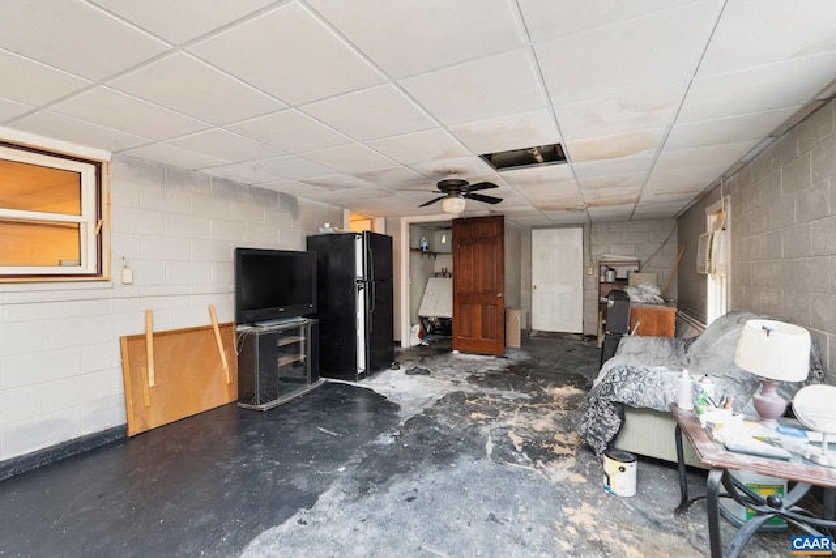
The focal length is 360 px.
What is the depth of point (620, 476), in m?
2.182
